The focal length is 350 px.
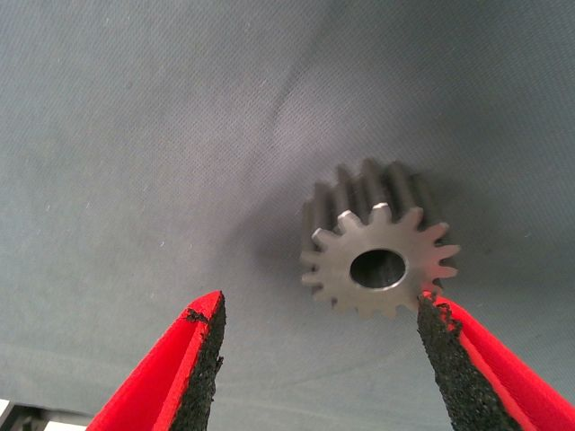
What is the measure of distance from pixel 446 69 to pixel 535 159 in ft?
0.129

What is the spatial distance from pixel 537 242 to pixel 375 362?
84 millimetres

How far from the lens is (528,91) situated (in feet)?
0.285

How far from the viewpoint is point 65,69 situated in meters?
0.088

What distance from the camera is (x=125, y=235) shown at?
119 millimetres

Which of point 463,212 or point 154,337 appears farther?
point 154,337

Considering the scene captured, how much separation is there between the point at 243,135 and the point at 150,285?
0.242 ft

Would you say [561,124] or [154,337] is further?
[154,337]

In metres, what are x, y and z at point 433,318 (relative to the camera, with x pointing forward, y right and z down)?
(0.084, 0.034, 0.026)

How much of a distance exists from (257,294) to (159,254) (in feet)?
0.128

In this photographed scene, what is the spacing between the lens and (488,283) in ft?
0.403

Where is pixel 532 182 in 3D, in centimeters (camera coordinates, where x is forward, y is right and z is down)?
(10.1, 7.1, -0.8)

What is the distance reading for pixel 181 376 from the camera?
65mm

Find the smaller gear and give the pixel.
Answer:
(381,256)

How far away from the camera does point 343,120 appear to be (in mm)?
93

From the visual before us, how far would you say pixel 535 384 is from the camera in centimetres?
6.1

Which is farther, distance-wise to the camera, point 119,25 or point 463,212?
point 463,212

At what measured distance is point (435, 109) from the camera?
9.0 centimetres
